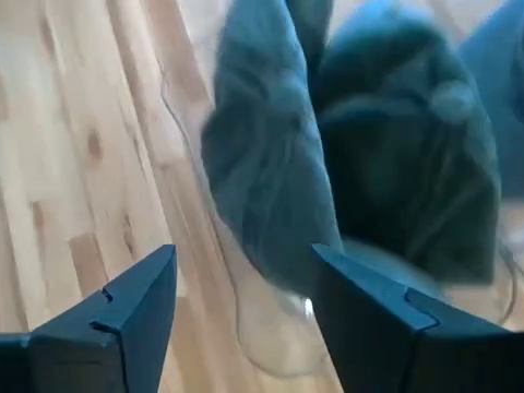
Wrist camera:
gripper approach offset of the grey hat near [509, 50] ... 6 in
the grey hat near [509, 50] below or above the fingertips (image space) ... above
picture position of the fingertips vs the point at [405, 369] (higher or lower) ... higher
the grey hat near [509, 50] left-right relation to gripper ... right
